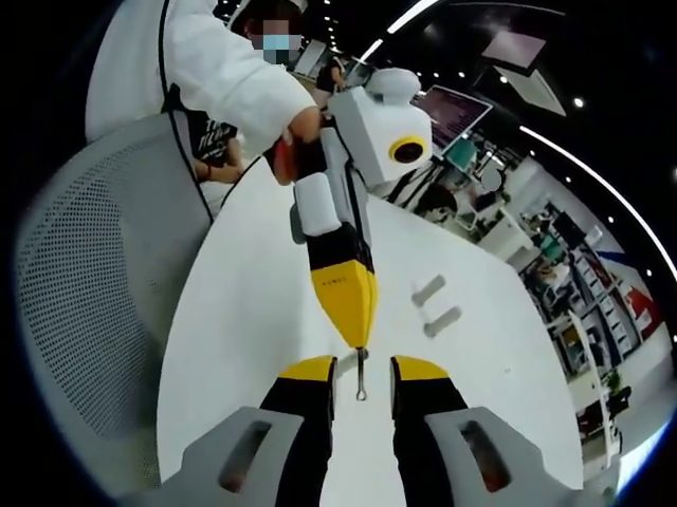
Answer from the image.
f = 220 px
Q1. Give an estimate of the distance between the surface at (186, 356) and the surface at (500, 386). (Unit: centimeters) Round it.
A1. That's roughly 52 cm.

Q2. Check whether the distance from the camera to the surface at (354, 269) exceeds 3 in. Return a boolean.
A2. True

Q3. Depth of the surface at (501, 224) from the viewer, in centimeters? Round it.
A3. Approximately 306 cm.

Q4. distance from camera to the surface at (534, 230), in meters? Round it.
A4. About 3.33 m from the camera.

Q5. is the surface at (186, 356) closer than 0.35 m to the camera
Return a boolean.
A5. True

